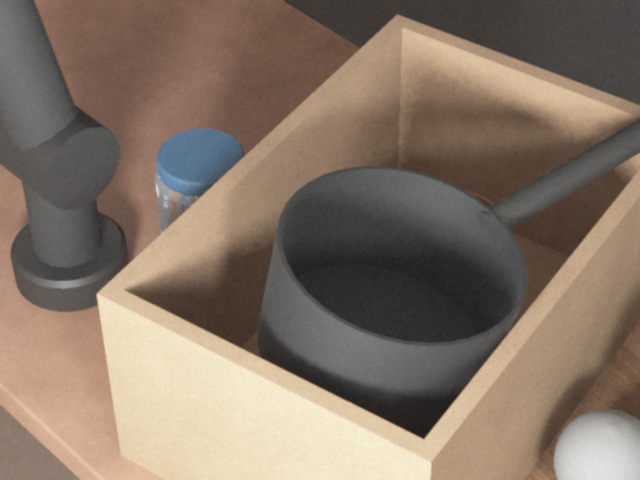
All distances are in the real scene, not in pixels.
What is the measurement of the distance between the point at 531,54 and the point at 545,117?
0.409 metres

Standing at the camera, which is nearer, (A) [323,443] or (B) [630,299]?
(A) [323,443]

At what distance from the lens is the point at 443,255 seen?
3.789 ft

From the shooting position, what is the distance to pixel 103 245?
1304 mm

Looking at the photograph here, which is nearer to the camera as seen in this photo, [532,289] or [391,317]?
[391,317]

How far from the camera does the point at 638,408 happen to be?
3.992ft

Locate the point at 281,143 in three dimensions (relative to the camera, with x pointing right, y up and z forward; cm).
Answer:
(-2.8, 7.1, 118.8)

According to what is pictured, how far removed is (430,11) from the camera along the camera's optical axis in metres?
1.741

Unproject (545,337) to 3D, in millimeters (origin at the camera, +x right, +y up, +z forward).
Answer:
(151, -65, 1073)

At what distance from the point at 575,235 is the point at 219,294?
311 mm

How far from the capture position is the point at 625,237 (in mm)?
1149

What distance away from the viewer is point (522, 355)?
104.3 centimetres

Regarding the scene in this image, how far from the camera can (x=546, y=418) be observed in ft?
3.792

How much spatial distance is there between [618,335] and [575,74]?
1.465 ft

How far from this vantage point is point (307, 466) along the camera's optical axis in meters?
1.050

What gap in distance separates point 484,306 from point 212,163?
240mm

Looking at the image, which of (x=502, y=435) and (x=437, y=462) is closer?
(x=437, y=462)
